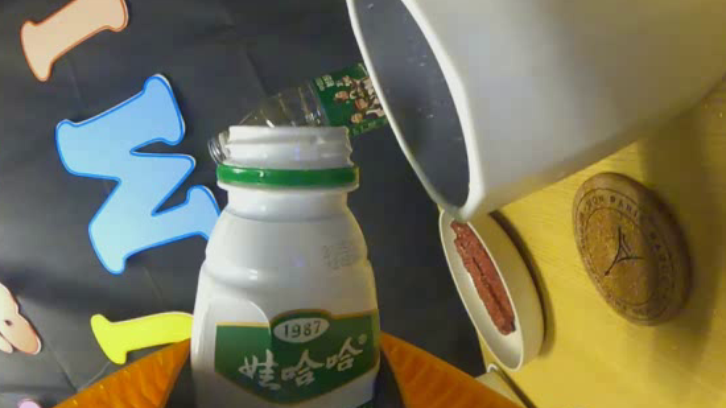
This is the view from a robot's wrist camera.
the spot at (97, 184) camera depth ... 68.2 centimetres
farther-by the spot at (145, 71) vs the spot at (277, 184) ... 55.6 centimetres
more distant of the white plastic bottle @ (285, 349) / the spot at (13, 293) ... The spot at (13, 293)
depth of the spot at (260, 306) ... 9.7 centimetres
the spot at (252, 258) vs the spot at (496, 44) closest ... The spot at (496, 44)
